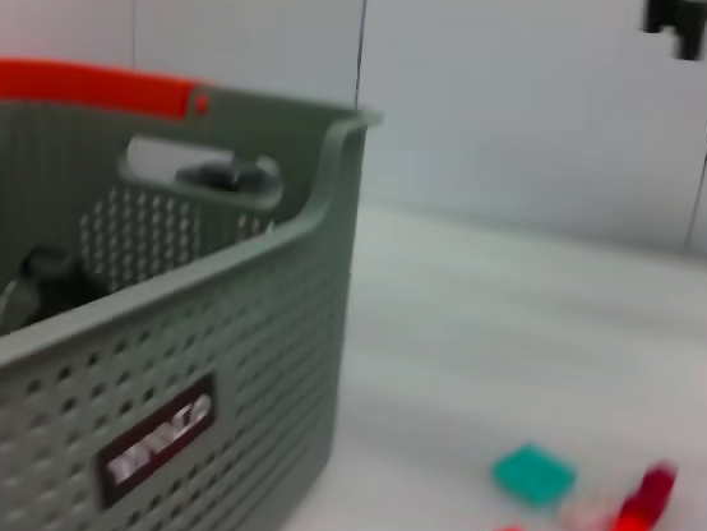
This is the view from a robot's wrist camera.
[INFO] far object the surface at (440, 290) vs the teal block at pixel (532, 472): The surface at (440, 290).
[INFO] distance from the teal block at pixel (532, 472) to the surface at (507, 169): 51.7cm.
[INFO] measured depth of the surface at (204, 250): 45.7cm.
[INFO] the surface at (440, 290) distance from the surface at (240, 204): 28.5cm.
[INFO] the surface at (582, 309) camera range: 66.3cm.
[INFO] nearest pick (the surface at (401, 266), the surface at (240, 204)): The surface at (240, 204).
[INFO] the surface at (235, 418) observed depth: 29.5cm.
